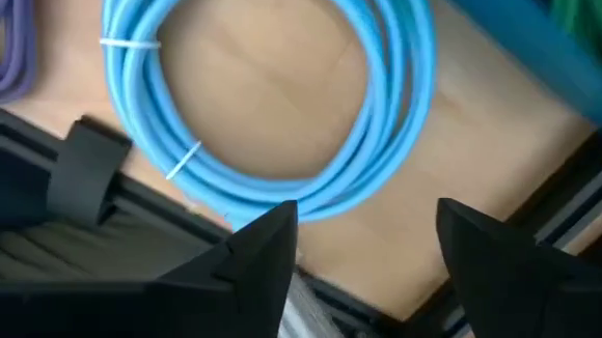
### I need the approach-axis distance from the fingertips to the dark metal rail @ (156, 206). Use a full sentence.
The approach depth from the fingertips to the dark metal rail @ (156, 206) is about 6.3 centimetres.

### Could you tell me how far to the left or right the dark metal rail @ (156, 206) is from the fingers? Use a full sentence.
In the left-right direction, the dark metal rail @ (156, 206) is displaced from the claw by 10.8 centimetres left.

